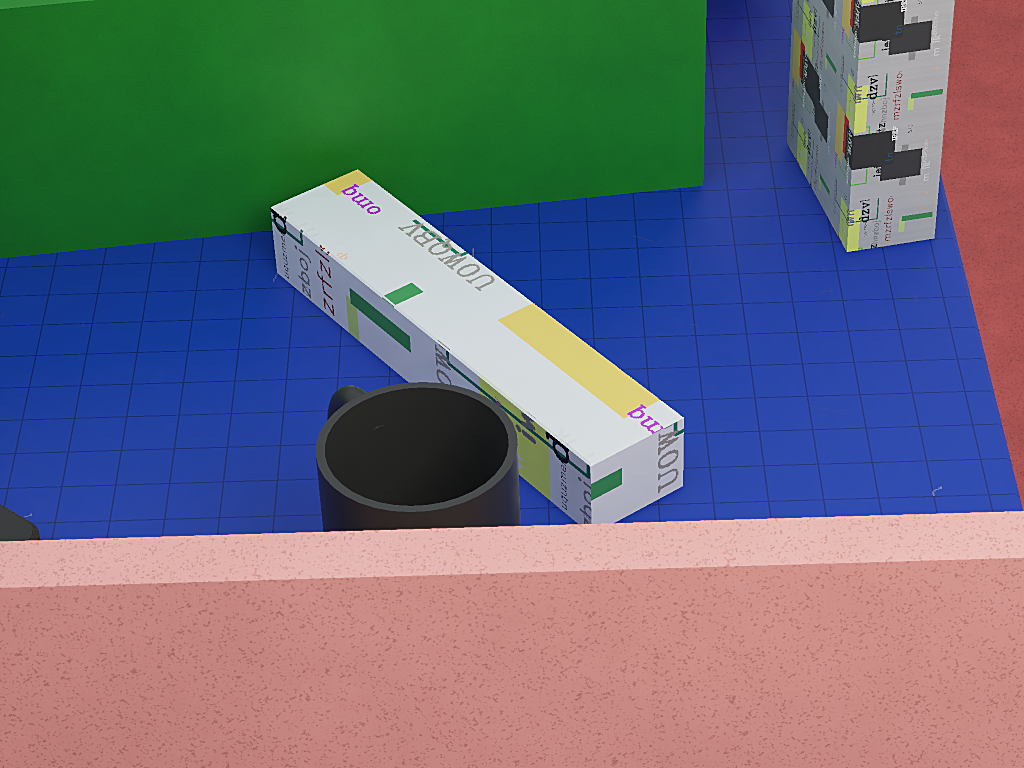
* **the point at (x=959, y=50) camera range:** 115.3in
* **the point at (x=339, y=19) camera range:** 42.5in
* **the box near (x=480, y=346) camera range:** 39.9in
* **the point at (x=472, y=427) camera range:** 35.7in
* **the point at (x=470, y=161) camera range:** 44.5in
